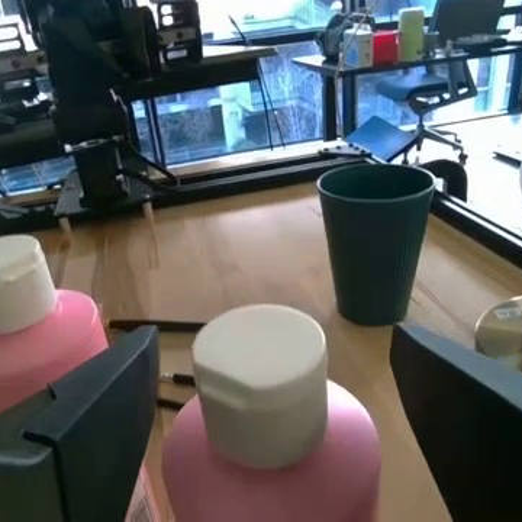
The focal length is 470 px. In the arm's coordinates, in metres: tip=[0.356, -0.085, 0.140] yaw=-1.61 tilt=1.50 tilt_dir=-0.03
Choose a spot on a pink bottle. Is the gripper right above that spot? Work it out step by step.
Pink bottle: at (270, 447)
Where the gripper would land: below the picture
Offset right in the picture ≈ -0.005 m
Offset up in the picture ≈ -0.027 m, ignoring height (the point only appears above the landing spot because of the viewpoint)
Picture right, in the arm's axes = (cos(yaw), sin(yaw)) = (cos(-1.61), sin(-1.61)) = (-0.039, -0.999)
Picture up, in the arm's axes = (-sin(yaw), cos(yaw)) = (0.999, -0.039)
Move = offset right × picture right + offset up × picture up = -0.005 × (-0.039, -0.999) + (-0.027) × (0.999, -0.039) = (-0.027, 0.006) m
Target = tip + move = (0.356, -0.085) + (-0.027, 0.006) = (0.329, -0.079) m
Length of the move = √((-0.027)² + 0.006²) = 0.028 m
Lined up (within 0.02 m)? 0.028 ≥ 0.02, so no
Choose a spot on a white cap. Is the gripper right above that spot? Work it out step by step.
White cap: at (257, 347)
Where the gripper would land: below the picture
Offset right in the picture ≈ -0.005 m
Offset up in the picture ≈ -0.017 m, ignoring height (the point only appears above the landing spot because of the viewpoint)
Picture right, in the arm's axes = (cos(yaw), sin(yaw)) = (cos(-1.61), sin(-1.61)) = (-0.039, -0.999)
Picture up, in the arm's axes = (-sin(yaw), cos(yaw)) = (0.999, -0.039)
Move = offset right × picture right + offset up × picture up = -0.005 × (-0.039, -0.999) + (-0.017) × (0.999, -0.039) = (-0.017, 0.006) m
Target = tip + move = (0.356, -0.085) + (-0.017, 0.006) = (0.339, -0.079) m
Length of the move = √((-0.017)² + 0.006²) = 0.018 m
Lined up (within 0.02 m)? 0.018 < 0.02, so yes
